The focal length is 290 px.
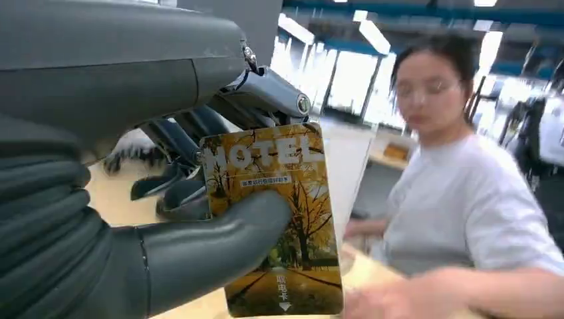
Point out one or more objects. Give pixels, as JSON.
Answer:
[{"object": "card", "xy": [311, 229]}]

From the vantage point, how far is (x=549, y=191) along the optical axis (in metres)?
1.449

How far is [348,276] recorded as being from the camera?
488 mm
